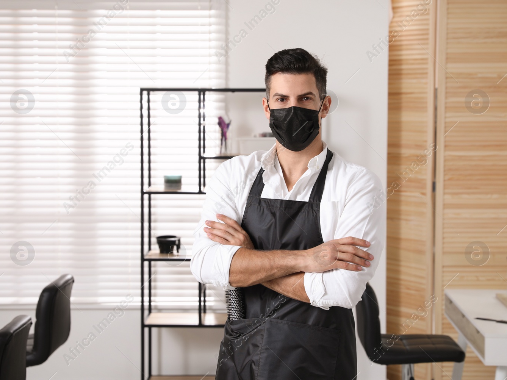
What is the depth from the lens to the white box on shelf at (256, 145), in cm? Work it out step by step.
Edges: (237, 144), (275, 142)
Physical size across the line of sight ≈ 22.6 cm
Size in pixels = √((275 - 237)² + (144 - 142)²) = 38 px
Focal length ≈ 440 px
Distance from the camera = focal length × physical size / size in pixels = 440 × 22.6 / 38 = 261.7 cm
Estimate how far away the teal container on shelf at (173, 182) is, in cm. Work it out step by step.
Edges: (164, 182), (181, 182)
Physical size across the line of sight ≈ 10.5 cm
Size in pixels = 181 - 164 = 17 px
Distance from the camera = focal length × physical size / size in pixels = 440 × 10.5 / 17 = 271.8 cm
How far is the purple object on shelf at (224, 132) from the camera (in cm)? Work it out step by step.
Edges: (222, 116), (220, 153)
Physical size across the line of sight ≈ 22.8 cm
Size in pixels = √((222 - 220)² + (153 - 116)²) = 37 px
Distance from the camera = focal length × physical size / size in pixels = 440 × 22.8 / 37 = 271.1 cm
